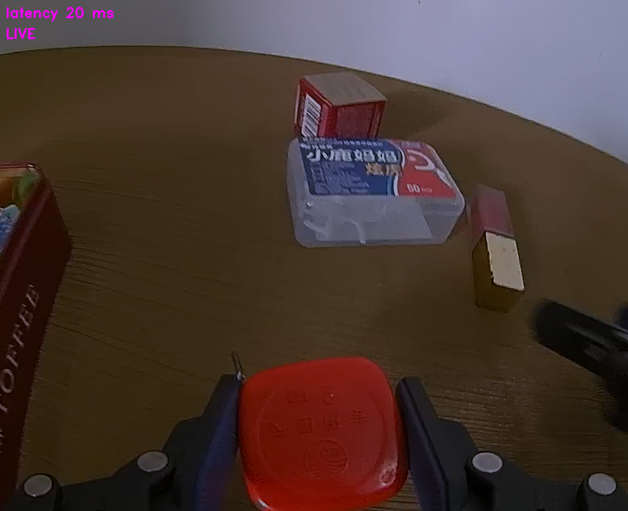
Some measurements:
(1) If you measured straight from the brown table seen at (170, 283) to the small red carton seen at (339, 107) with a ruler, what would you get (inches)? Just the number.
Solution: 5.7
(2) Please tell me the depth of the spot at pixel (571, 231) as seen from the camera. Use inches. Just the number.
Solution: 11.7
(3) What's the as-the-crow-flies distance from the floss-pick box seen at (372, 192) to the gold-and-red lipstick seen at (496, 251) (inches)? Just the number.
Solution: 3.4
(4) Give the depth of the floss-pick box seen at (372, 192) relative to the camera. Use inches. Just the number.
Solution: 8.3
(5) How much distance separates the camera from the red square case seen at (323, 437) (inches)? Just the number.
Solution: 3.7
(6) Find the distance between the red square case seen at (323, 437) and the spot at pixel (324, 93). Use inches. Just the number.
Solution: 8.2
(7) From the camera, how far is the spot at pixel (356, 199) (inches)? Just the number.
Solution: 8.2
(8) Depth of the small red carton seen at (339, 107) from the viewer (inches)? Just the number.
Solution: 9.3
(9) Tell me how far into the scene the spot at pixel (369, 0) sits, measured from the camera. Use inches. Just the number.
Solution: 13.5
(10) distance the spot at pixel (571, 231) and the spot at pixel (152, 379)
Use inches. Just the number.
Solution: 13.0
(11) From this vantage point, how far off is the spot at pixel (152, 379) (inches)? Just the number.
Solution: 6.2
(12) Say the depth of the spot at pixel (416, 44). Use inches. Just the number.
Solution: 14.6
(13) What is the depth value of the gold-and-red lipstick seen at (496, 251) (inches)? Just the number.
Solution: 8.8
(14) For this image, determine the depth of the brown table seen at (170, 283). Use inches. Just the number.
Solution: 7.3
